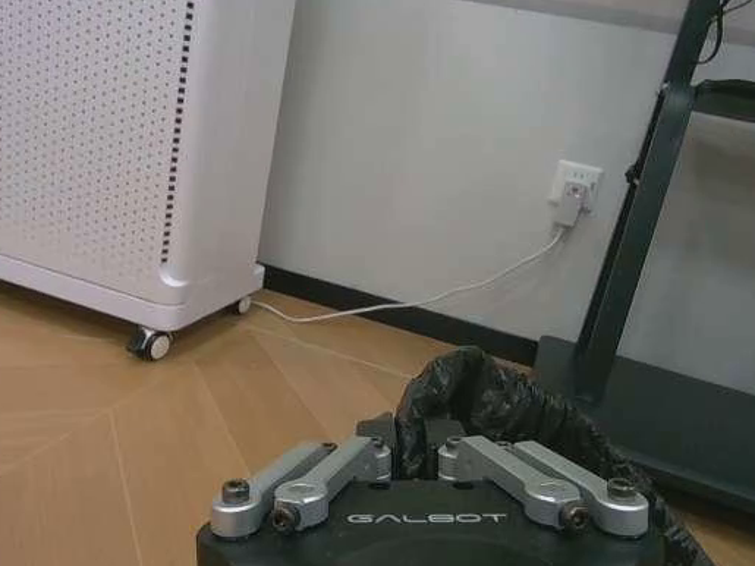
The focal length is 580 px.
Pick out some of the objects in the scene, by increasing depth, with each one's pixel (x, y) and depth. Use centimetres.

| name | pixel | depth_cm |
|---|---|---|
| white power plug | [573, 189] | 112.2 |
| white wall socket | [568, 172] | 113.4 |

